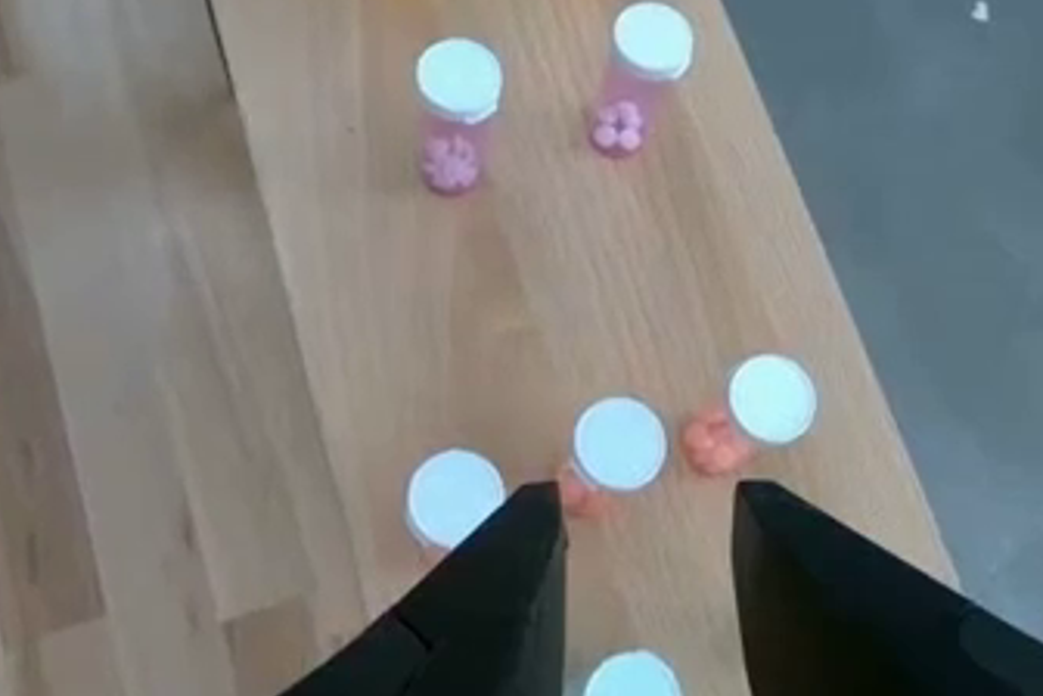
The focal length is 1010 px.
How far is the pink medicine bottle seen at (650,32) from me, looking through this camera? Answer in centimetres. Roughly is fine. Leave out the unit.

33

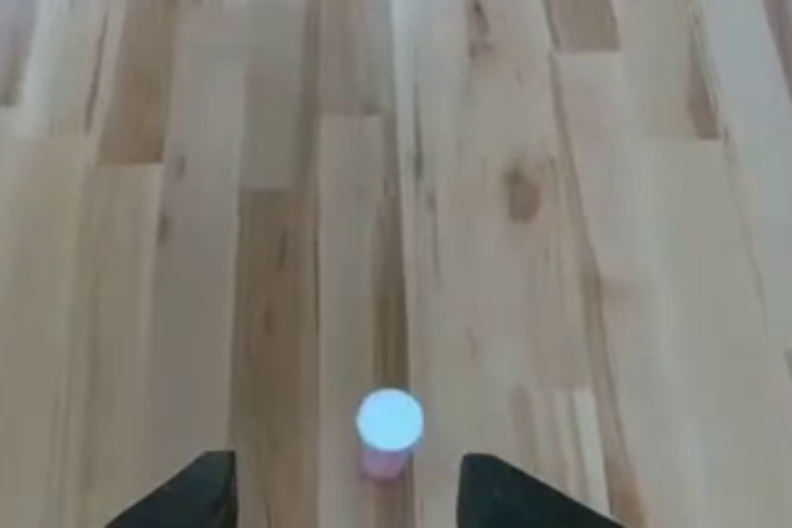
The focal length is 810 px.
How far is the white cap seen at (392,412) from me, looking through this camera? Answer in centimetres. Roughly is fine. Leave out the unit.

33

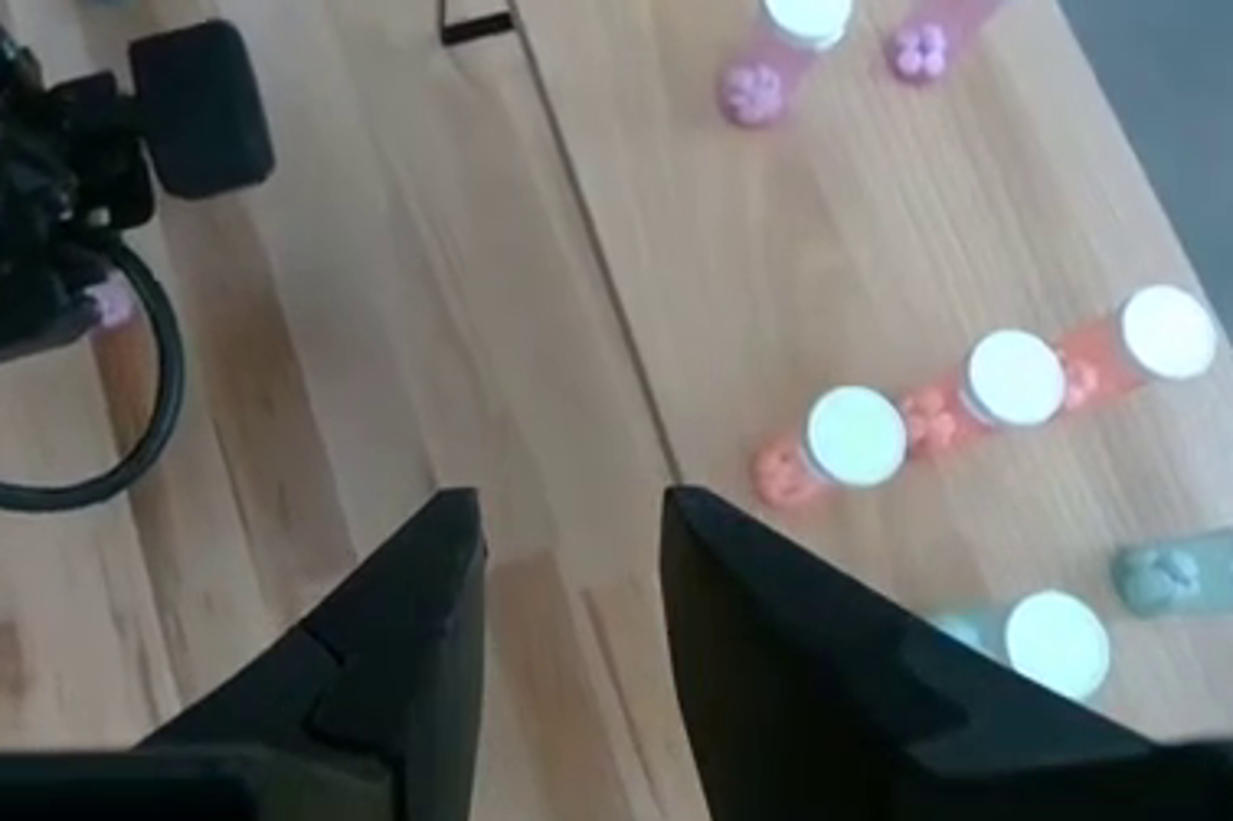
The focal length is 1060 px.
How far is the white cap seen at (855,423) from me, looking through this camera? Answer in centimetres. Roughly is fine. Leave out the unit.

27

